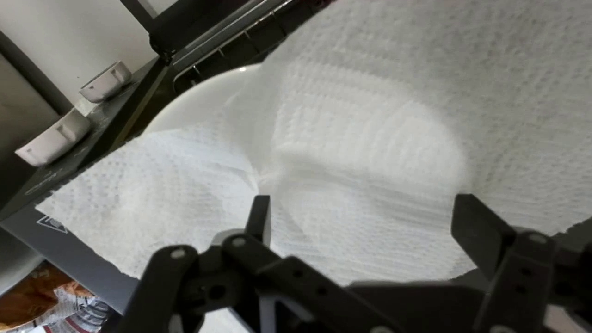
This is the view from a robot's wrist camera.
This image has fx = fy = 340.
Need depth of the spot at pixel (137, 227) from the camera.
I'd say 6.4 in.
please estimate depth for the spot at pixel (477, 209)
5.6 in.
What's the z-distance of the spot at pixel (232, 268) from the camera?
Roughly 4.4 in.
Has the spot at pixel (11, 262) got more than 20 in of space between it and the camera?
No
What distance is there between the spot at pixel (137, 227) and the spot at pixel (230, 273)?
My estimate is 2.9 in.
How far does the camera sit from the spot at pixel (176, 151)?
Its depth is about 5.8 in.
